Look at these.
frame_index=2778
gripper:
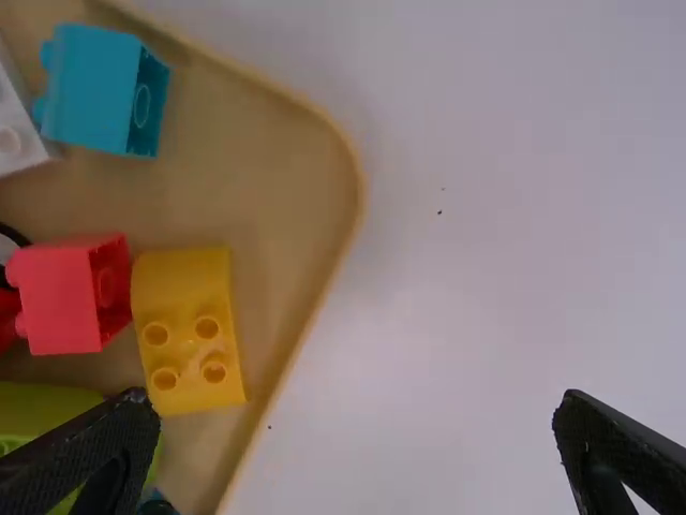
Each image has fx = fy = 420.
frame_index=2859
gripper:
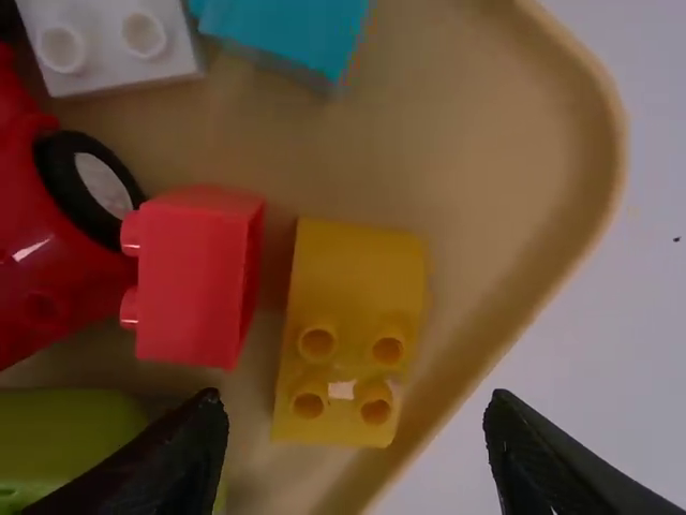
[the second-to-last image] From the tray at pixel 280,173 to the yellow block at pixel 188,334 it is 65 millimeters.
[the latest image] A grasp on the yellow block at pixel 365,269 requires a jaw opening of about 30 millimeters.
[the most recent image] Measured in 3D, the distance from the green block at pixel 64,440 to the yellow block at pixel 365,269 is 70 millimeters.
